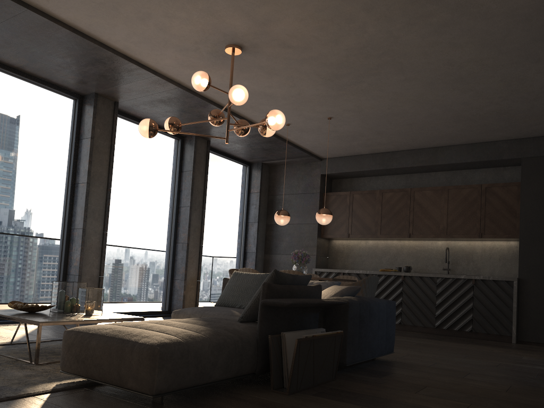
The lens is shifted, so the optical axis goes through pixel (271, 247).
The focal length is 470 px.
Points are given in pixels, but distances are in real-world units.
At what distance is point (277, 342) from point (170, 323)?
0.71 metres

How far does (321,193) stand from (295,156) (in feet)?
2.85

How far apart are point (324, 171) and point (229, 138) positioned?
2.04 m

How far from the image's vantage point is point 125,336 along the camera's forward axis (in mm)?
2619

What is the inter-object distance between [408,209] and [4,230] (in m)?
6.07

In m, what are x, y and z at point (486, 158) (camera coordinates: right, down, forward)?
(3.35, -1.39, 7.31)

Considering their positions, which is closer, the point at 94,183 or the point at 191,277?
the point at 94,183

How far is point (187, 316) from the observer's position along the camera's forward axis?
15.2 feet

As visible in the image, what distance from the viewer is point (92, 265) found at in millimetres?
6201

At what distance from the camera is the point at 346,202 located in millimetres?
8736

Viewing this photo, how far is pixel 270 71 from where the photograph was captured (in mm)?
5336

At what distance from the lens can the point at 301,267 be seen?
6645mm

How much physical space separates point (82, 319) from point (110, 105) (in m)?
3.83

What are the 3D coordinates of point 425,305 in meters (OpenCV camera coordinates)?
(2.47, 0.93, 7.53)

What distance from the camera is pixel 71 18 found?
4451 mm

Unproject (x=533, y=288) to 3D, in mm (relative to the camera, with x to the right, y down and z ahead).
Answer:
(3779, 595, 6776)

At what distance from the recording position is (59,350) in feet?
12.6

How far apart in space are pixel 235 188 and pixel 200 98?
10.2 ft

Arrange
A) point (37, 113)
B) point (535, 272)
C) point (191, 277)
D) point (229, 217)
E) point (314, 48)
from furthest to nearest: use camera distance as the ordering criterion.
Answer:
1. point (229, 217)
2. point (191, 277)
3. point (535, 272)
4. point (37, 113)
5. point (314, 48)

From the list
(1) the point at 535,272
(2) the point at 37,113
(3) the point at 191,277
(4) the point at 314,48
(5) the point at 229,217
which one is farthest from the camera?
(5) the point at 229,217

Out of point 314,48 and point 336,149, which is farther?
point 336,149

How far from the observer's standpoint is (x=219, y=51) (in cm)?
492
